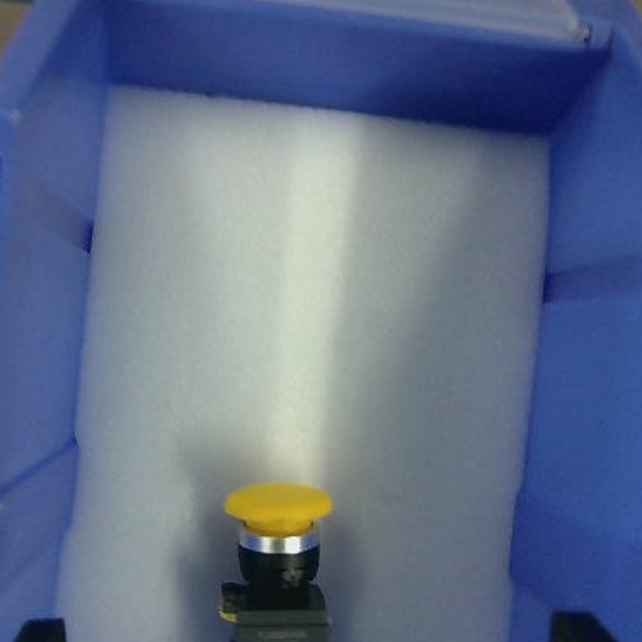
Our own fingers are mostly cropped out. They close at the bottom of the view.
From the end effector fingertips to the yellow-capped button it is 0.120 m.
